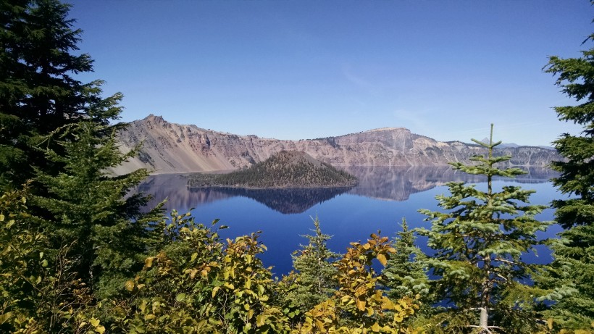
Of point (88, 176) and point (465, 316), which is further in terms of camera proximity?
point (88, 176)

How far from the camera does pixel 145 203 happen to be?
14.5 meters

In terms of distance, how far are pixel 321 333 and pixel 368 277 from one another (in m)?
1.09

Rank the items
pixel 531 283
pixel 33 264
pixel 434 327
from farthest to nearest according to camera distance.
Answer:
pixel 531 283
pixel 434 327
pixel 33 264

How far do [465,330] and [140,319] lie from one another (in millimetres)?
8819

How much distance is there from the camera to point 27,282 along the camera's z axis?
4422 millimetres

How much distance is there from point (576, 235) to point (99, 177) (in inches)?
727

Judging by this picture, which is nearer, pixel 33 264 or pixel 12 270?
pixel 12 270

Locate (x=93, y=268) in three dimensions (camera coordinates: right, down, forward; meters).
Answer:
(-6.72, 3.34, 9.21)

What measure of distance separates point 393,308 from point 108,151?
33.8 feet

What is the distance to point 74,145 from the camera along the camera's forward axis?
9.61 metres

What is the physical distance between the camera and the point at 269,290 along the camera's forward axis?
539 centimetres

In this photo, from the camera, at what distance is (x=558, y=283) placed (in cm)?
783

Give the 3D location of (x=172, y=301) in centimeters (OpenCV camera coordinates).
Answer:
(-223, 241, 502)

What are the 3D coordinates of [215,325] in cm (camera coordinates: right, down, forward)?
(-116, 226, 398)

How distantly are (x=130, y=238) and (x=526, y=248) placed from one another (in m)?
12.0

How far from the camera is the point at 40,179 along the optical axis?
9.66 metres

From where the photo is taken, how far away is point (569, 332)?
127 inches

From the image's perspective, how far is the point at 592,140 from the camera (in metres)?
11.4

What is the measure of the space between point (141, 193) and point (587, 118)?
20.9 meters

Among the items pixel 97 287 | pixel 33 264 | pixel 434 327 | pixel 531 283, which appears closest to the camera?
pixel 33 264

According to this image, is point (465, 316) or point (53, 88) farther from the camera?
point (53, 88)

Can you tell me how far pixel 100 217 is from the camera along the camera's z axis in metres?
8.96
